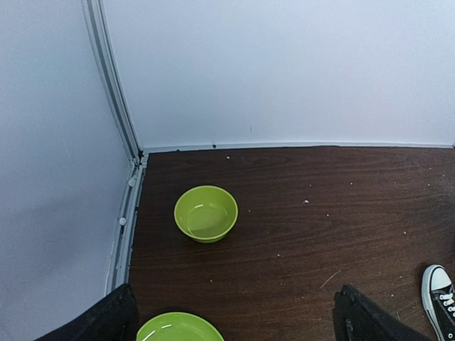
How far must the fingertips go to be at the green plate seen at x=171, y=326? Roughly is fine. Around 0.31 m.
how far is the green bowl seen at x=206, y=211 off the gripper centerline, left or right? Roughly is fine. Left: 0.06 m.
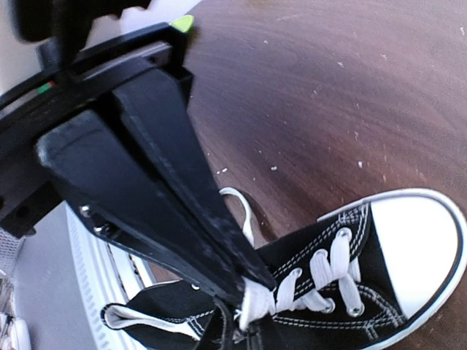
How far must the fingertips go to be at the white toe cap seen at x=416, y=226? Roughly is fine. Around 0.10 m.
how far is the shoe seen at x=362, y=276 off the gripper centerline, left or right? Roughly is fine. Right: 0.06 m.
